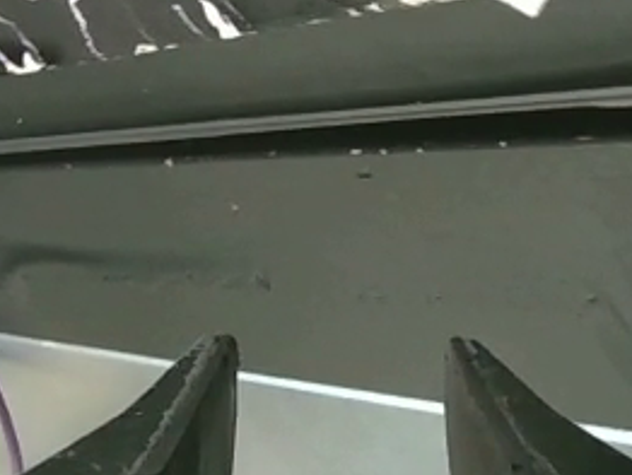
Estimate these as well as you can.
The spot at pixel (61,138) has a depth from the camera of 38.0 cm.
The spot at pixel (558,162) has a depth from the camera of 24.0 cm.
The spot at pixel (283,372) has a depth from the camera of 40.9 cm.
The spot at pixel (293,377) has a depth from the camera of 40.8 cm.
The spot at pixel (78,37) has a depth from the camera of 31.1 cm.
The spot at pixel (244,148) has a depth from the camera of 31.1 cm.
